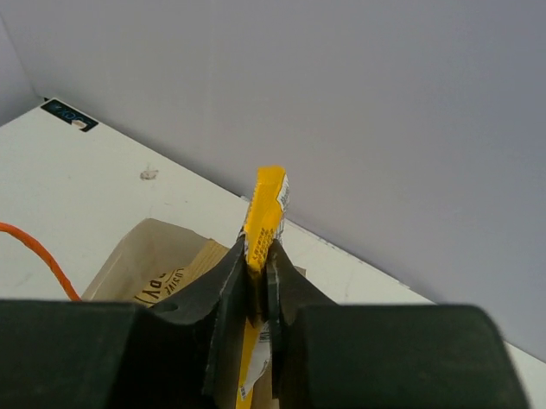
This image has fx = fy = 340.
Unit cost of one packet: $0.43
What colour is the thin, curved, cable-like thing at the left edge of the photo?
Orange
which is deeper the spot at x=173, y=273 or the yellow packet at x=265, y=209
spot at x=173, y=273
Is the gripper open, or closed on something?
Closed
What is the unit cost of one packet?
$0.43
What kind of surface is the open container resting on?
A white tabletop
